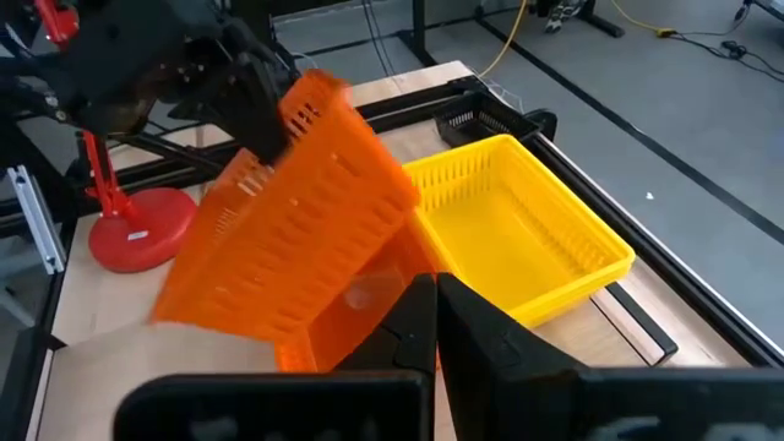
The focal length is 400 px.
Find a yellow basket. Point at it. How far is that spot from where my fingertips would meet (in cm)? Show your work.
Where the fingertips would meet: pixel (436, 289), depth ≈ 10.9 cm
Yellow basket: pixel (523, 243), depth ≈ 34.5 cm
Ahead = object depth − fingertip depth = 34.5 − 10.9 = 23.6 cm
Right of the fingertips ≈ 9.9 cm
Down from the fingertips ≈ 0.0 cm
Distance = √(ahead² + right² + down²) = √(23.6² + 9.9² + 0.0²) = 25.6 cm
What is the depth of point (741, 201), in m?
1.77
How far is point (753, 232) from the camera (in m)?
1.65
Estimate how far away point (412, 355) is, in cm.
6.3
